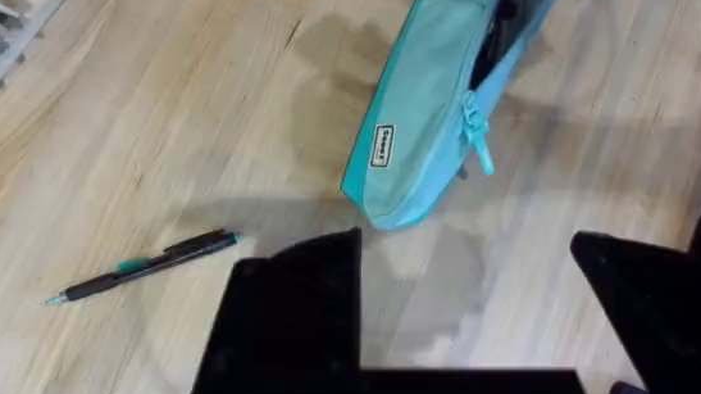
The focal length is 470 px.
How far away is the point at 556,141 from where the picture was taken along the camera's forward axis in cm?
42.0

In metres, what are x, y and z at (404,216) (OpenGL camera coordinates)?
(0.040, -0.014, -0.340)

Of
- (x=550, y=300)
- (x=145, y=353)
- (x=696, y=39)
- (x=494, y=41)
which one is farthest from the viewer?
(x=696, y=39)

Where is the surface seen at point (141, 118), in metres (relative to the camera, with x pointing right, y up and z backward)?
(-0.167, 0.063, -0.380)

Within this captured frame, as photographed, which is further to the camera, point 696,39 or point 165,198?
point 696,39

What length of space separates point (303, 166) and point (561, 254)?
0.24 m

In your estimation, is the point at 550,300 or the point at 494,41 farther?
the point at 550,300

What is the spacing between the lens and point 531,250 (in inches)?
15.96

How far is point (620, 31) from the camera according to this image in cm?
44.1

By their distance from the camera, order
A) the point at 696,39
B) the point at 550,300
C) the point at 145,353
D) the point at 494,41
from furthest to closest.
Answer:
the point at 696,39, the point at 550,300, the point at 145,353, the point at 494,41

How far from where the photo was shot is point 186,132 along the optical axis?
382mm

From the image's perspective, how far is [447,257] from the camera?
39.6 cm

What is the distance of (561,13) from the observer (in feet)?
1.43

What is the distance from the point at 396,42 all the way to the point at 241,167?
167 millimetres

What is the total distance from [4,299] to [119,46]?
0.696 feet

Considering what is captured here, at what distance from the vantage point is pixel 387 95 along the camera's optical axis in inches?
14.27

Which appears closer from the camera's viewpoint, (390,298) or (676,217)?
(390,298)

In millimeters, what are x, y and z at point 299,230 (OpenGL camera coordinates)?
(-42, -27, -384)

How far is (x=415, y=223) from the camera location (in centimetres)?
39.2

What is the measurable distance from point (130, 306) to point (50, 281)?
0.199ft

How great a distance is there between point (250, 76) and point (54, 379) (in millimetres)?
276

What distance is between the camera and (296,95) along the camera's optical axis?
39.6cm

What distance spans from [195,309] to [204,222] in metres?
0.07
